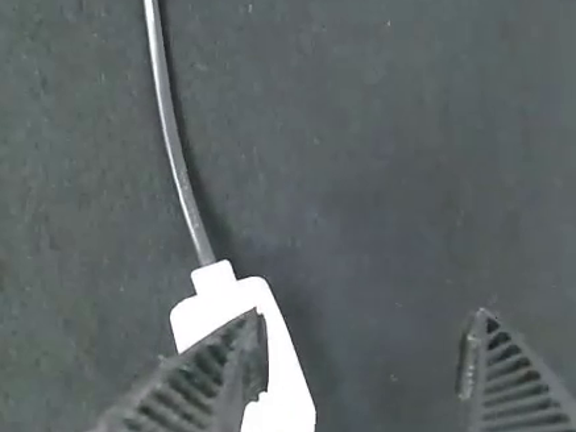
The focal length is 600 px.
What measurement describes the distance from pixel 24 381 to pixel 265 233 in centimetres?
8.1

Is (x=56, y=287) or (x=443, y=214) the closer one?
(x=56, y=287)

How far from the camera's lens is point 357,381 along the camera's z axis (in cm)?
18.9

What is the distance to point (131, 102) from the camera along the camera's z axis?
0.18 m

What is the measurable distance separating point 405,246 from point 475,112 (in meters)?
0.05

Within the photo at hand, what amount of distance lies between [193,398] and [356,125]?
0.12 meters

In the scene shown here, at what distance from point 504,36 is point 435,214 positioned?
66 millimetres

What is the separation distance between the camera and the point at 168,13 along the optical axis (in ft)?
0.61

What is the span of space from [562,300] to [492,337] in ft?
0.35

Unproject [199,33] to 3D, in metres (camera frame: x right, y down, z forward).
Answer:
(-0.027, -0.055, 0.187)

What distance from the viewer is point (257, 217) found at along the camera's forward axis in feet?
0.61

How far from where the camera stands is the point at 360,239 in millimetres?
192

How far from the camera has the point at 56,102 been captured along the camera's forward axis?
179mm

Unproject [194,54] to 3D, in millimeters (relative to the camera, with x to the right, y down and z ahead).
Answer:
(-28, -49, 187)

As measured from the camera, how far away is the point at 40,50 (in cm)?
17.9

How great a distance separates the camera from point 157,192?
7.19 inches

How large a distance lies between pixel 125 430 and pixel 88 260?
0.311 ft

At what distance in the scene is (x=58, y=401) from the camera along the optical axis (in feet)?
0.57

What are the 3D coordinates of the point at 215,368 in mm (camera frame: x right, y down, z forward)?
(-13, 28, 110)
